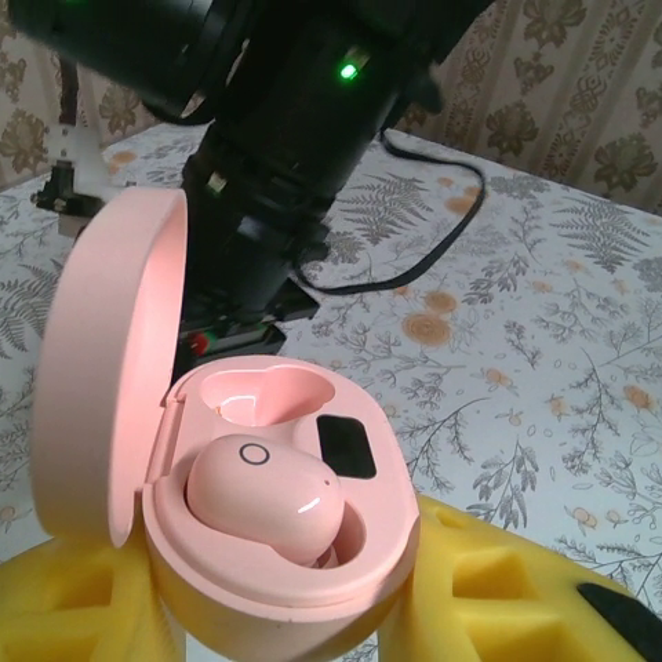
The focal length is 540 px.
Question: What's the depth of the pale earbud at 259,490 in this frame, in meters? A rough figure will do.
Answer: Looks like 0.07m.

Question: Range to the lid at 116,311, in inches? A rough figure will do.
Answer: Close to 2in.

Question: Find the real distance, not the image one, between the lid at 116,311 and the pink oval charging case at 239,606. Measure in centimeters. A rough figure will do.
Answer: About 4cm apart.

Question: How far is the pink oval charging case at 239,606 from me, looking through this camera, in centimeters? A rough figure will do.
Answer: 6cm.

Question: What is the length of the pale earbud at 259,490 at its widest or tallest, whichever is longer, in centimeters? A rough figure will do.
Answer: Looks like 2cm.

